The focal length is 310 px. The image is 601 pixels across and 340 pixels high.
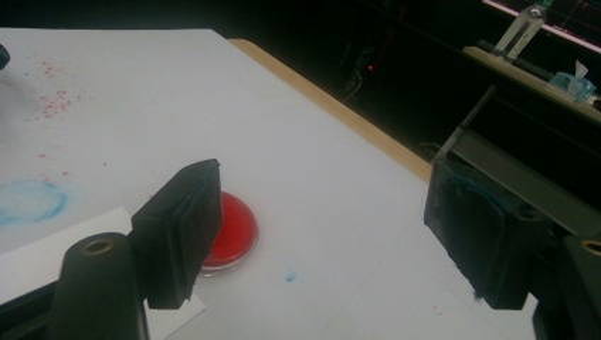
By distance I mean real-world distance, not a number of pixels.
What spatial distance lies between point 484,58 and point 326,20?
0.940 m

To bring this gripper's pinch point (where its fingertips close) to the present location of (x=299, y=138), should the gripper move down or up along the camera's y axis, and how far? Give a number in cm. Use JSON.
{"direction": "up", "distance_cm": 5.2}

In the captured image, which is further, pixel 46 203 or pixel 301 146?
pixel 301 146

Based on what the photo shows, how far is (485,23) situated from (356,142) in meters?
1.480

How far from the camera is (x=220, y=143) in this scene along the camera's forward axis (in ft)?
1.161

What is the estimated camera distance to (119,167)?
0.281 m

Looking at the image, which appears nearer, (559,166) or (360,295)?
(360,295)

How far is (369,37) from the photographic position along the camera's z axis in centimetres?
174.8

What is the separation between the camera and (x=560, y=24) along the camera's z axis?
1306 millimetres

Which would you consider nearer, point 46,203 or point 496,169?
point 46,203

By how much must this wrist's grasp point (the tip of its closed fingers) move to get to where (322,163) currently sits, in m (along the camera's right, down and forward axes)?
(0.020, -0.017, 0.275)

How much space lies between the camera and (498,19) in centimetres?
144.6

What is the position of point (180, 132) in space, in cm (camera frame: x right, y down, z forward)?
(-13.3, -4.3, 34.6)

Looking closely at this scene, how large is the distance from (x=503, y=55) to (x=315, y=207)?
3.679ft

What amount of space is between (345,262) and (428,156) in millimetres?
1569

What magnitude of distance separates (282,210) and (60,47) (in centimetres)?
36.5

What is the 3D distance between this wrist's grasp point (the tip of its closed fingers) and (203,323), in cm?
15.1

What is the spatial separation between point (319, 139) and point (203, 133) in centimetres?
15.6

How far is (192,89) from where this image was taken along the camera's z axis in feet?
1.378

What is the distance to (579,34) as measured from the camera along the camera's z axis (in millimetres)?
1275

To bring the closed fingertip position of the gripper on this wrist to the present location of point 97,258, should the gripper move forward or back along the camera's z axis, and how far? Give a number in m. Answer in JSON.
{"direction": "back", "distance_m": 0.052}

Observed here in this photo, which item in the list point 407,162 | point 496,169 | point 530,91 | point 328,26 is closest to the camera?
point 407,162

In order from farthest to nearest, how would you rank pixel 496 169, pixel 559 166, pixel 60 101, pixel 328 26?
pixel 328 26 → pixel 496 169 → pixel 559 166 → pixel 60 101

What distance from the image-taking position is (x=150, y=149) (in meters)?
0.311

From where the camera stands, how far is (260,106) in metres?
0.444

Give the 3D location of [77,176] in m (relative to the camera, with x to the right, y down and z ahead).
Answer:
(-0.189, 0.005, 0.260)

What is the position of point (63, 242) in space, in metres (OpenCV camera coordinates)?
(-0.167, 0.051, 0.215)
